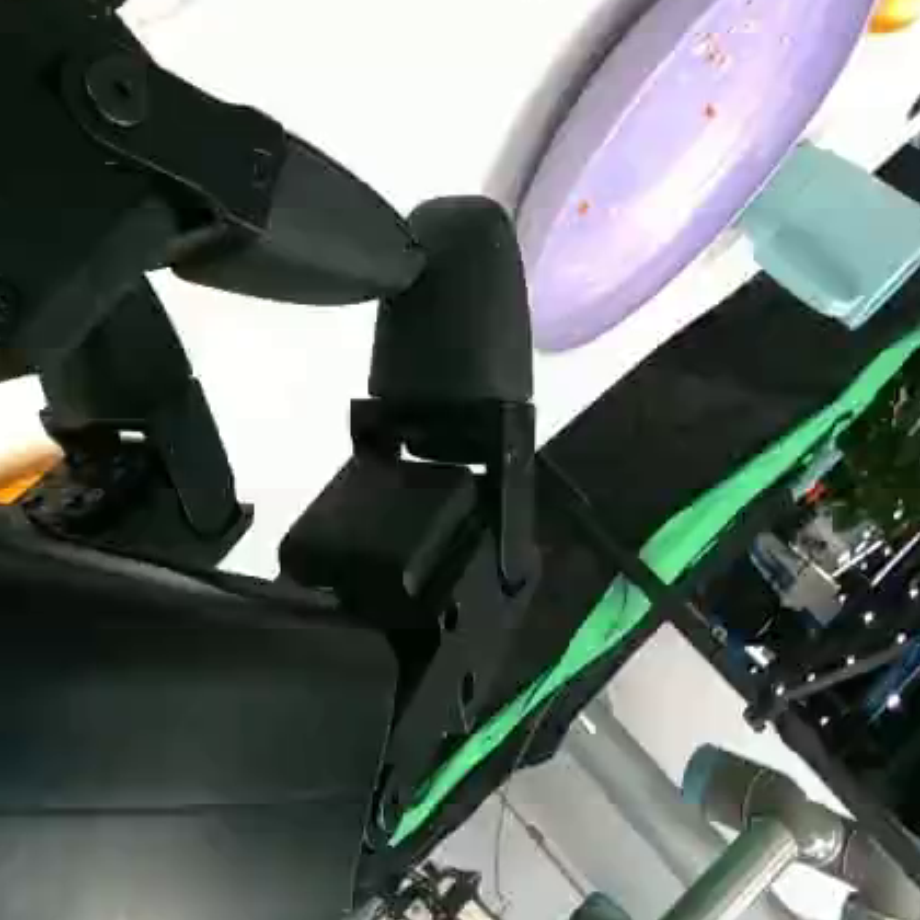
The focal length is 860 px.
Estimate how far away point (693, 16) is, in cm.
24.7
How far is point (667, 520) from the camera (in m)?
0.92
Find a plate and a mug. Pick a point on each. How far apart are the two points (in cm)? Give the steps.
Plate: pixel (697, 112), depth ≈ 35.5 cm
Mug: pixel (842, 228), depth ≈ 47.9 cm
Difference across the image ≈ 12.4 cm
Depth difference = 47.9 - 35.5 = 12.4 cm
Straight-line distance = sqrt(difference across the image^2 + depth difference^2) = sqrt(12.4^2 + 12.4^2) = 17.5 cm
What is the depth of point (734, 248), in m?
0.57
